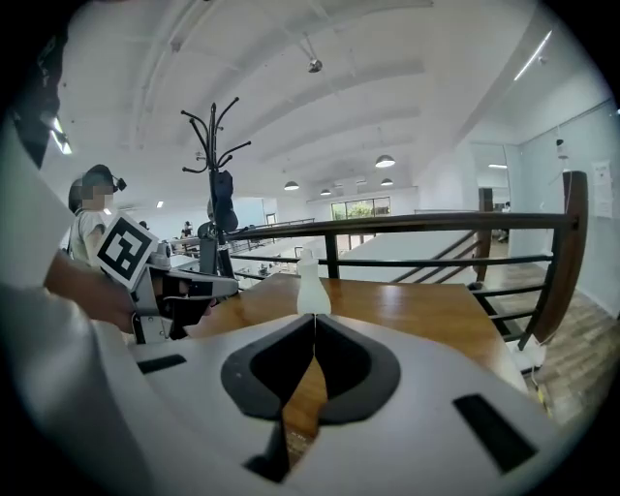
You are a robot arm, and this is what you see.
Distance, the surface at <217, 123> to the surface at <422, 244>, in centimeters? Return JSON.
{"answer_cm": 239.3}
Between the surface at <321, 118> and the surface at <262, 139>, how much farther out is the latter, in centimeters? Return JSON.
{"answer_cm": 65.1}
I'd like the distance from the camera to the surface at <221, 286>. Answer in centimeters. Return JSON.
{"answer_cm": 18.0}
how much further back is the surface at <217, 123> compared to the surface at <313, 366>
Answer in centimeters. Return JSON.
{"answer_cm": 25.2}
